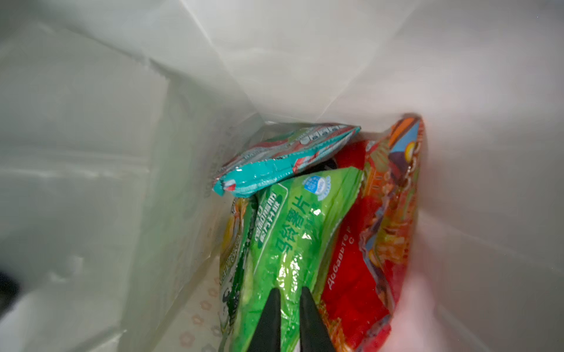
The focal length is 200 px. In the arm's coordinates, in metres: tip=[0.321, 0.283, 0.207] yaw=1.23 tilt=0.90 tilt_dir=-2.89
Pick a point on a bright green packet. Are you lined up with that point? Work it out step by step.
Bright green packet: at (293, 232)
Where the gripper would land if lowered vertically: (301, 290)
Gap right in the image ≈ -0.003 m
Gap up in the image ≈ 0.029 m
Image right, in the arm's axes = (cos(yaw), sin(yaw)) = (cos(1.23), sin(1.23)) = (0.334, 0.942)
Image up, in the arm's axes = (-sin(yaw), cos(yaw)) = (-0.942, 0.334)
Move = gap right · image right + gap up · image up = -0.003 · (0.334, 0.942) + 0.029 · (-0.942, 0.334) = (-0.028, 0.007) m
New position = tip + move = (0.321, 0.283) + (-0.028, 0.007) = (0.293, 0.290) m
Distance to move = √((-0.028)² + 0.007²) = 0.029 m
Lined up (within 0.02 m)? 0.029 ≥ 0.02, so no
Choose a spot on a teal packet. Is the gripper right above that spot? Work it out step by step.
Teal packet: at (275, 164)
Where the gripper would land if lowered vertically: (301, 290)
Gap right in the image ≈ -0.028 m
Gap up in the image ≈ 0.075 m
Image right, in the arm's axes = (cos(yaw), sin(yaw)) = (cos(1.23), sin(1.23)) = (0.334, 0.942)
Image up, in the arm's axes = (-sin(yaw), cos(yaw)) = (-0.942, 0.334)
Move = gap right · image right + gap up · image up = -0.028 · (0.334, 0.942) + 0.075 · (-0.942, 0.334) = (-0.080, -0.001) m
New position = tip + move = (0.321, 0.283) + (-0.080, -0.001) = (0.241, 0.282) m
Distance to move = √((-0.080)² + (-0.001)²) = 0.080 m
Lined up (within 0.02 m)? 0.080 ≥ 0.02, so no
